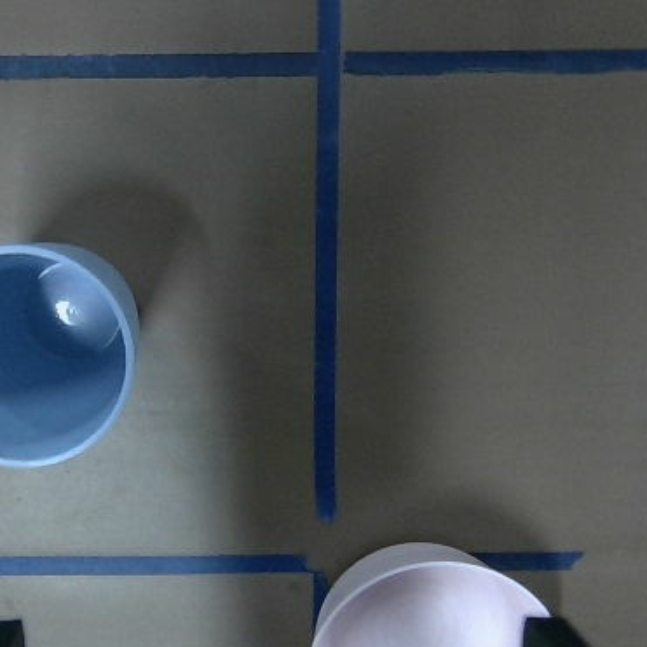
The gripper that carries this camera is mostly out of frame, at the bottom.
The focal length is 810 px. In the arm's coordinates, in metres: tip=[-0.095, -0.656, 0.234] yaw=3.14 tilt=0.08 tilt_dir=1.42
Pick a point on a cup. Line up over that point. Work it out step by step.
Cup: pixel (25, 330)
Where the gripper would land: (245, 369)
Error right in the image ~ -0.103 m
Error up in the image ~ 0.020 m
Image right, in the arm's axes = (cos(yaw), sin(yaw)) = (cos(3.14), sin(3.14)) = (-1.000, 0.002)
Image up, in the arm's axes = (-sin(yaw), cos(yaw)) = (-0.002, -1.000)
Move = error right * image right + error up * image up = -0.103 * (-1.000, 0.002) + 0.020 * (-0.002, -1.000) = (0.103, -0.020) m
Target = tip + move = (-0.095, -0.656) + (0.103, -0.020) = (0.008, -0.676) m
Distance to move = sqrt(0.103**2 + (-0.020)**2) = 0.105 m
Lined up already (within 0.02 m)? 0.105 >= 0.02, so no
